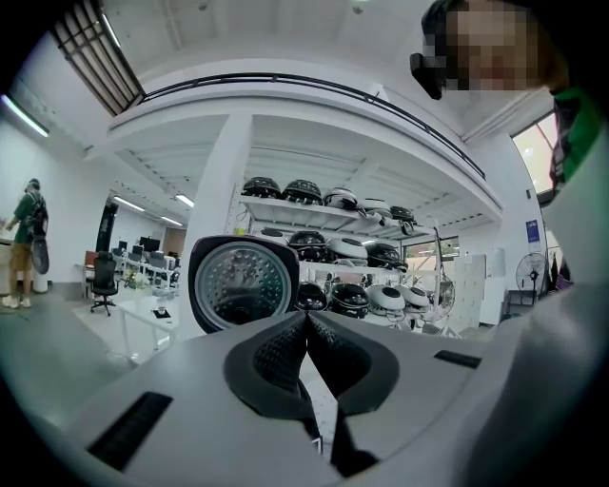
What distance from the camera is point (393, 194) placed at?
2535mm

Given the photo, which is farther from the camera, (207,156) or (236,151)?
(207,156)

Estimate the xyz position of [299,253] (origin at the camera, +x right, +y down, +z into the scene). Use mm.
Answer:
(-33, 71, 1007)

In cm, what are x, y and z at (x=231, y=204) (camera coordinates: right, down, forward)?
(-52.3, -28.6, 96.2)

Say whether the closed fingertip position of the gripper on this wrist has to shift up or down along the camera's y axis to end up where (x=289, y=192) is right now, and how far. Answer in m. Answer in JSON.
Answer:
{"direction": "up", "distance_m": 0.434}

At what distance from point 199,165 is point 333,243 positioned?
2.637 meters

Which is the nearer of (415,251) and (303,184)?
(303,184)

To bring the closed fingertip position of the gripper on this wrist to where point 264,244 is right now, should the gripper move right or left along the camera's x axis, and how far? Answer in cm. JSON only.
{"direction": "left", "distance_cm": 10.0}

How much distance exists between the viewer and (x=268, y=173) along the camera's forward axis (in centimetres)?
235.2

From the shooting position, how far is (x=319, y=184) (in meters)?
2.561

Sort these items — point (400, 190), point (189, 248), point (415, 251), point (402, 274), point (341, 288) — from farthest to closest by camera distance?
point (415, 251) > point (400, 190) > point (341, 288) > point (402, 274) > point (189, 248)

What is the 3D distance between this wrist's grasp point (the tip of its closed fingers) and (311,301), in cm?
102.6

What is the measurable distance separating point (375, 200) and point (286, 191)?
0.775 metres

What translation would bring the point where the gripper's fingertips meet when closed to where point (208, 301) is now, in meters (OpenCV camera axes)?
(-0.239, 0.087, 0.190)

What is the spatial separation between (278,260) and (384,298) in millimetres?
1222

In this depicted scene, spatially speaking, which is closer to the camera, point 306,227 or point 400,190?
point 306,227

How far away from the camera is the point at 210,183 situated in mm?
854

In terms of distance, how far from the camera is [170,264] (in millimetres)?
3524

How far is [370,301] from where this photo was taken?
1.275 m

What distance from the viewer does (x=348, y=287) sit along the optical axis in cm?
121.0

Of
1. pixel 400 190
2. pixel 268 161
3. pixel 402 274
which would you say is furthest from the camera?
pixel 400 190

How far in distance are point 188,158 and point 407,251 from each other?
7.431m

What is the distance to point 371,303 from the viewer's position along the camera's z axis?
125.1cm

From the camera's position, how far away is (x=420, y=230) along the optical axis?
1.174 metres

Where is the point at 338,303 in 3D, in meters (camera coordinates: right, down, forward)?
(0.295, 0.521, 1.166)

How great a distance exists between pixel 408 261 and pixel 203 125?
7.024m

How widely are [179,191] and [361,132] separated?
167.10 inches
